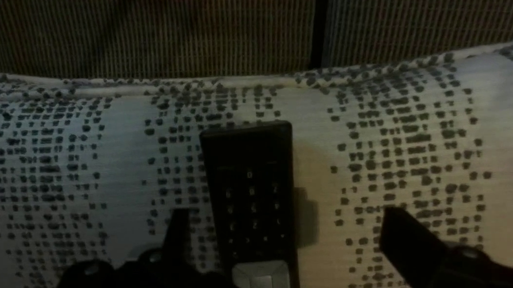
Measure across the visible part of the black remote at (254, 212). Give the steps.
Actual size ≈ 4.3 cm
Edge pixels: (214, 218), (293, 208)
Apparent size = √((293 − 214)² + (218 − 208)²) = 80 px
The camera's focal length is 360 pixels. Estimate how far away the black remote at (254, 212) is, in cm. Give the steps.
Depth = focal length × actual size / apparent size = 360 × 4.3 / 80 = 19.4 cm
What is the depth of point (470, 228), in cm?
20.8
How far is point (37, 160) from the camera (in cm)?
25.2
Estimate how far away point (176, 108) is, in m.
0.239
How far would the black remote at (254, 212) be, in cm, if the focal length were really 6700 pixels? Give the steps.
Depth = focal length × actual size / apparent size = 6700 × 4.3 / 80 = 360.1 cm
